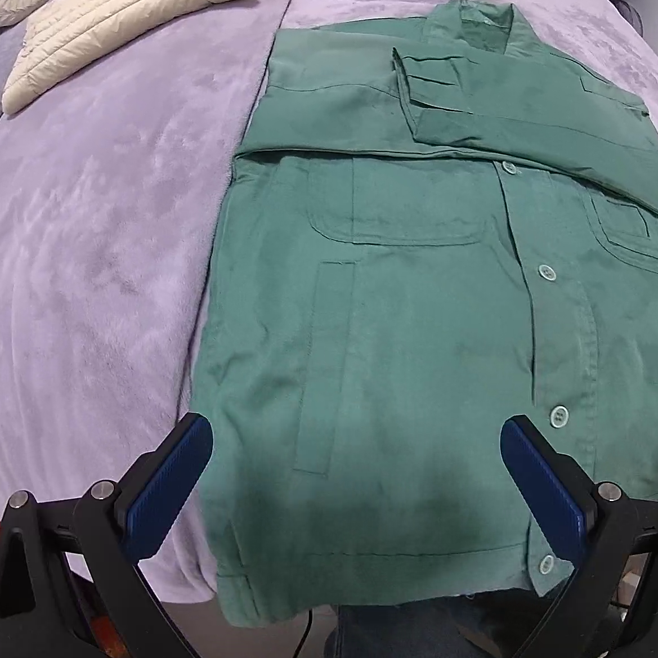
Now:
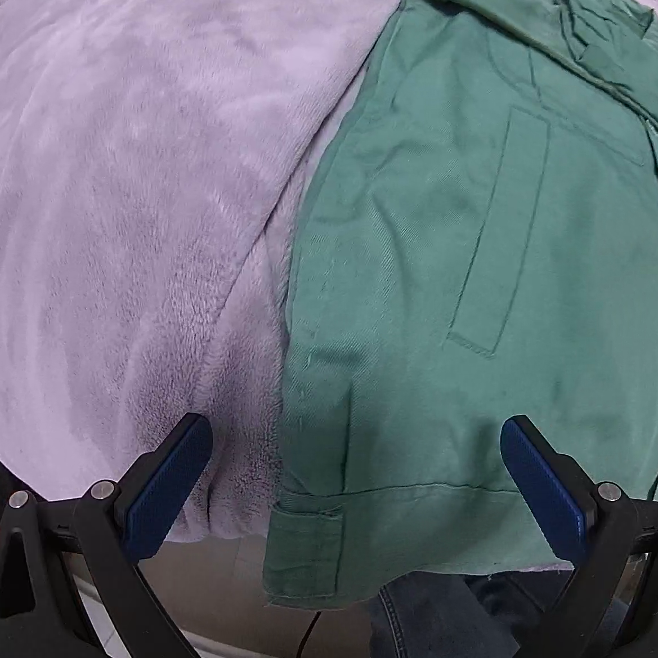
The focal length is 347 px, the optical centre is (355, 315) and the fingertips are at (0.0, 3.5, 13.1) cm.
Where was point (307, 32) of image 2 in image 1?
[163, 259]
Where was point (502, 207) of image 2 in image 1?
[316, 371]
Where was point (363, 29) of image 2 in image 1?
[199, 239]
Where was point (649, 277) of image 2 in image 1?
[479, 368]
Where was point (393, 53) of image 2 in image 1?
[225, 249]
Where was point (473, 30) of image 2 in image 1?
[293, 175]
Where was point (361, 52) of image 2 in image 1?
[201, 266]
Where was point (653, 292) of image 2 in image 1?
[486, 379]
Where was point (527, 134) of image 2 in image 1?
[334, 289]
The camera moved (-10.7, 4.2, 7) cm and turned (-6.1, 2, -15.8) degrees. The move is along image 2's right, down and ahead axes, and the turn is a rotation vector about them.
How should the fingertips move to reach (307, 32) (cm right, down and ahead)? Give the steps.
In image 1: (163, 259)
Lens distortion: too large to triangulate
Estimated depth ≈ 14.0 cm
Right of the camera ≈ -2.6 cm
Down from the camera ≈ -15.3 cm
From the fingertips = (right, down, depth) - fingertips = (-2.6, -15.3, 14.0) - (0.0, 3.5, 13.1) = (-2.6, -18.8, 0.9) cm
If I closed now, would that point be between the fingertips? no
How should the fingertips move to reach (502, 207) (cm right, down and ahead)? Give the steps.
In image 1: (316, 371)
Lens distortion: too large to triangulate
Estimated depth ≈ 13.7 cm
Right of the camera ≈ 6.4 cm
Down from the camera ≈ -4.7 cm
From the fingertips = (right, down, depth) - fingertips = (6.4, -4.7, 13.7) - (0.0, 3.5, 13.1) = (6.4, -8.2, 0.6) cm
If I closed now, would that point be between the fingertips? no
